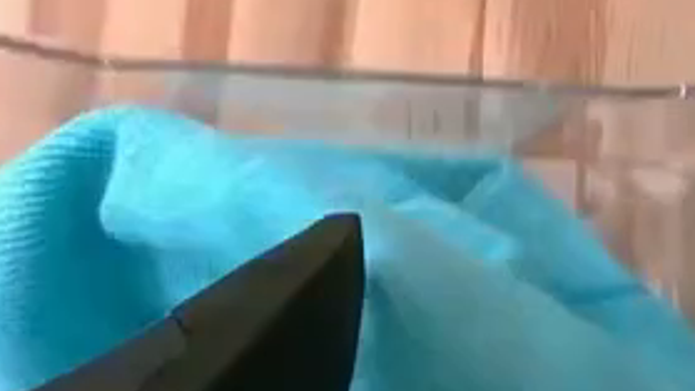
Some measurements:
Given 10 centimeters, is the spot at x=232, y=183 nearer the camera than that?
No
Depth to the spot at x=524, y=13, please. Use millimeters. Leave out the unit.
282
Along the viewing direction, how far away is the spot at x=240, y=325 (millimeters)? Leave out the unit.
76
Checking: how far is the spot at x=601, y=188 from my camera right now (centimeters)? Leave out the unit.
27.5
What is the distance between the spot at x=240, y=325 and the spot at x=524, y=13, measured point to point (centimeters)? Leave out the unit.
23.2
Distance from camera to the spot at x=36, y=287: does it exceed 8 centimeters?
Yes
